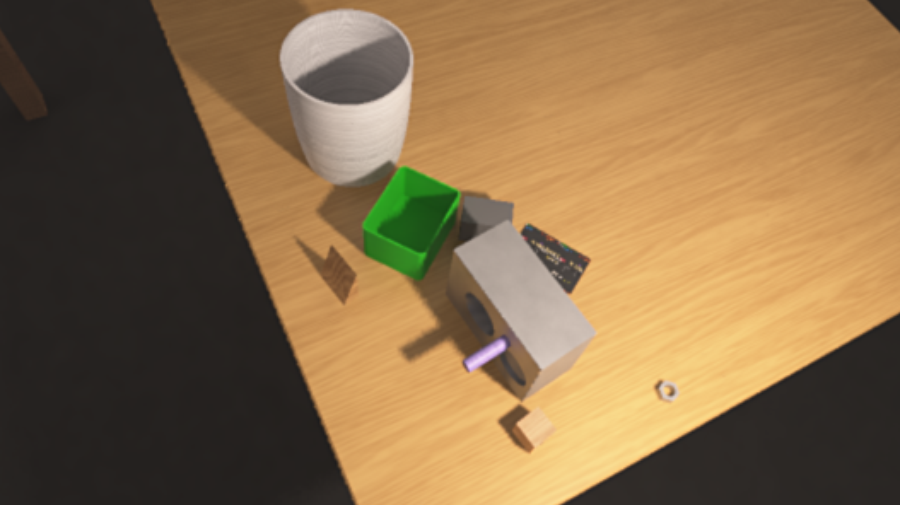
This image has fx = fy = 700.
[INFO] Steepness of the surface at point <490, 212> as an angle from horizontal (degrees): 0
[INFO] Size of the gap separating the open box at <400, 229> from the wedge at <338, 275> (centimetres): 3.4
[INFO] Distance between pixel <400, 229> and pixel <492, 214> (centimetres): 10.8
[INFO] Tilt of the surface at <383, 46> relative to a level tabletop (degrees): 89
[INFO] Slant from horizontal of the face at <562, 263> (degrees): 0
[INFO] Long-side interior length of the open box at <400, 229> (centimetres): 8.7
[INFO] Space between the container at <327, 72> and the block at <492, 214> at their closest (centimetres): 9.5
